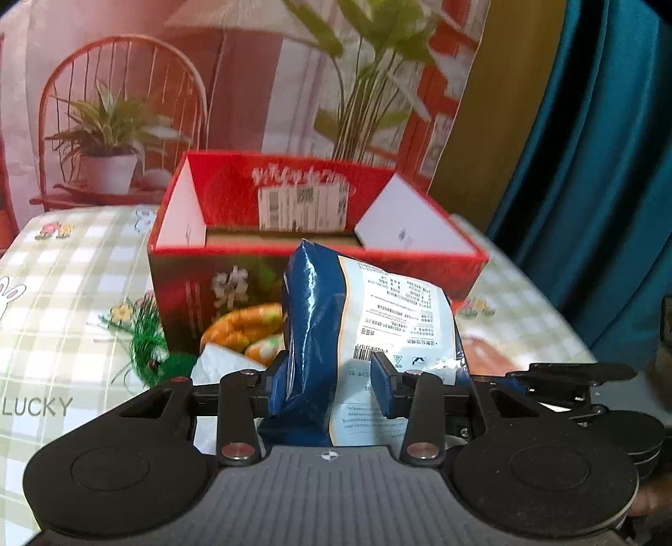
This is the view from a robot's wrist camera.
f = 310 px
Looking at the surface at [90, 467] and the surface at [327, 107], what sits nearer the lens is the surface at [90, 467].
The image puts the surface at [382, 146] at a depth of 60.1 cm.
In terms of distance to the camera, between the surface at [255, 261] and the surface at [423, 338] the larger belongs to the surface at [255, 261].
